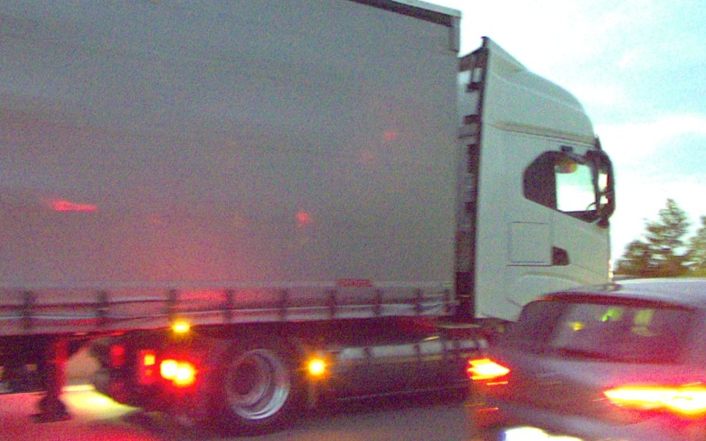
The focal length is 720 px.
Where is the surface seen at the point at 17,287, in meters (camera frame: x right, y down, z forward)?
(-2.41, 0.45, 4.94)

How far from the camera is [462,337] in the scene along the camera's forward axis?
295cm

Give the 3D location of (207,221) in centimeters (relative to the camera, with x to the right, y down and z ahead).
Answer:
(-121, 1, 587)

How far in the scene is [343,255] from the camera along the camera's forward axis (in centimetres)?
775

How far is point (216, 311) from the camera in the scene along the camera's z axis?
592 cm

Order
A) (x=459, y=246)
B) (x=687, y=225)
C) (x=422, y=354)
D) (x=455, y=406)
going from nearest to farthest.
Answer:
(x=455, y=406), (x=422, y=354), (x=459, y=246), (x=687, y=225)

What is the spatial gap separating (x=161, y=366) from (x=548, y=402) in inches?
143

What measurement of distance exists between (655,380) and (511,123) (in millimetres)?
5170

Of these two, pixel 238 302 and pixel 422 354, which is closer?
pixel 422 354

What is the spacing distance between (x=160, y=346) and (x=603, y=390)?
3873 mm

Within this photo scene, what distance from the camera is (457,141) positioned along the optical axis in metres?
7.85

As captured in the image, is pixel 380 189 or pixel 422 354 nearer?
pixel 422 354

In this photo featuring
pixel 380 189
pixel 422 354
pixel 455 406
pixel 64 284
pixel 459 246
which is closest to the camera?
pixel 455 406

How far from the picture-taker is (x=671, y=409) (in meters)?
3.46

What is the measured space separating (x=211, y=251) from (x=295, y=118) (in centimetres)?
143

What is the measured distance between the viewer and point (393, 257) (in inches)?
280

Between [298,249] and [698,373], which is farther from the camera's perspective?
[298,249]

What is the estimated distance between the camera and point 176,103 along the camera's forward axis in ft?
18.9

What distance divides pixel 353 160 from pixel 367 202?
30.7 inches

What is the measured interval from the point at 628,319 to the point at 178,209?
3490 millimetres

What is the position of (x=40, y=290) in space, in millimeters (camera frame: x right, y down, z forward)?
(-2277, 485, 5025)

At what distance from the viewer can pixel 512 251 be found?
26.8 feet

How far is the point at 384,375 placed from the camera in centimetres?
310
